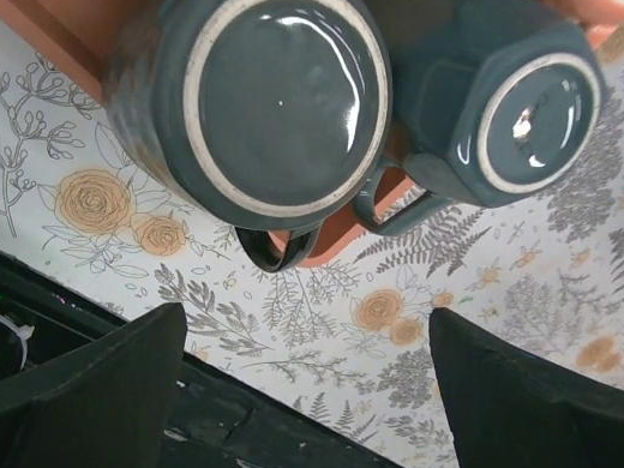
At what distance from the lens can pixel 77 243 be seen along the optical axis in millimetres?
265

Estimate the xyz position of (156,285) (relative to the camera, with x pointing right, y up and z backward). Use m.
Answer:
(-0.098, -0.032, -0.295)

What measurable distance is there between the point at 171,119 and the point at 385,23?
4.06 inches

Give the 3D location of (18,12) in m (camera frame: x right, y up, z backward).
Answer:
(-0.108, 0.082, -0.176)

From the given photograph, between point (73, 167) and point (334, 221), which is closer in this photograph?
point (73, 167)

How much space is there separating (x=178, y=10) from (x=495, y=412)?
0.415 feet

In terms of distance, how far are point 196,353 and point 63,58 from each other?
0.212m

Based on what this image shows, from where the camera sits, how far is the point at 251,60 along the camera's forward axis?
136 mm

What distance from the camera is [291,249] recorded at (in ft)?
0.629

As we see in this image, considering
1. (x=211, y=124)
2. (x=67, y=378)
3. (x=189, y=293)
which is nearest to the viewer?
(x=67, y=378)

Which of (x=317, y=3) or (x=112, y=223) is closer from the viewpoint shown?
(x=317, y=3)

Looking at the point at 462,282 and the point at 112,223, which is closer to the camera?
the point at 112,223

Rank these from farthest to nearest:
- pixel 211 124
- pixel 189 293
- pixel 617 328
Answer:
pixel 617 328
pixel 189 293
pixel 211 124

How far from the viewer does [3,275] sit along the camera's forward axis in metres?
0.264

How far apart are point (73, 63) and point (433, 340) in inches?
6.77

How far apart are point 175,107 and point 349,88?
0.184 feet

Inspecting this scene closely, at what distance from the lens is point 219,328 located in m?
0.327

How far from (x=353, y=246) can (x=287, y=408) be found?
165 mm

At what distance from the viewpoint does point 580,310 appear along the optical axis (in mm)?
446

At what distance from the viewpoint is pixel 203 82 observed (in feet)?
0.430

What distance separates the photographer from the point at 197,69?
12.9cm

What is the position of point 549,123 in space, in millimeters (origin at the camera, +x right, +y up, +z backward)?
(79, 37, -158)

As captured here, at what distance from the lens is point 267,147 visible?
147 mm
